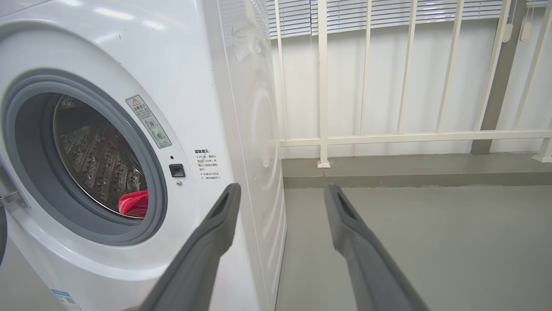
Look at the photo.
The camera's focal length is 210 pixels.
> Estimate the distance between the camera and the white railing at (x=388, y=138).
I'd say 1061 mm.
> Estimate the distance between the camera and point (x=317, y=51).
I'd say 1024 mm.
> Estimate the distance between the camera and point (x=248, y=89).
I'd say 372 mm.
> Estimate the distance between the camera and point (x=334, y=259).
I'd say 684 mm.
> Estimate the distance between the camera and point (x=300, y=274).
I'd say 645 mm.
> Estimate the distance between the camera and point (x=158, y=15).
I'd say 232 mm.
> What depth does the camera see point (x=174, y=179) at?
It's about 336 mm away.
> Point (x=187, y=181) — depth?
About 331 mm from the camera.
